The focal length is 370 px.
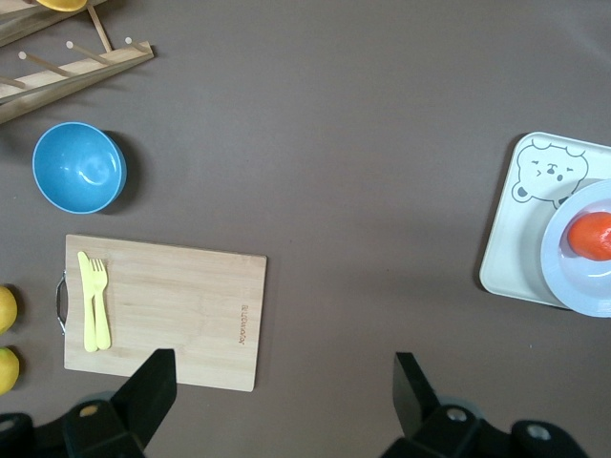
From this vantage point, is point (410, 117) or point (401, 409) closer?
point (401, 409)

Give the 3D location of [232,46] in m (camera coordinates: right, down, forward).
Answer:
(-0.117, -0.287, 0.565)

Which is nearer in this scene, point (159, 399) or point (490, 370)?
point (159, 399)

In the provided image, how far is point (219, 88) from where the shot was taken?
22.60 inches

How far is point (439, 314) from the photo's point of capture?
622 millimetres

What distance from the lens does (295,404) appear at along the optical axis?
64.9 centimetres

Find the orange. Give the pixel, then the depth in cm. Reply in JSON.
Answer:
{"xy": [594, 236], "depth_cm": 54.1}

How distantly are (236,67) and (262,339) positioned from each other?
44.3 centimetres

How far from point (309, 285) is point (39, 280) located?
46.0 centimetres

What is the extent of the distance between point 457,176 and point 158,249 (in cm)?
49.7

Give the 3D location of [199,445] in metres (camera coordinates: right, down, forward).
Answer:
(-0.198, 0.383, 0.663)

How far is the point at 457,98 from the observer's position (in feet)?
1.875

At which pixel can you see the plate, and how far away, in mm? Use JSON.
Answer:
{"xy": [573, 286], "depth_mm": 605}

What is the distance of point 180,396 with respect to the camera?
64.9 centimetres

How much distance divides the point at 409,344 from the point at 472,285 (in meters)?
0.145

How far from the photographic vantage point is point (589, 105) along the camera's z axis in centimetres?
57.0

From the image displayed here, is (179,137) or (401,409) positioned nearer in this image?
(401,409)

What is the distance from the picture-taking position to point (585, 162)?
1.898 feet

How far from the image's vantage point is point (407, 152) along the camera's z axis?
584 mm
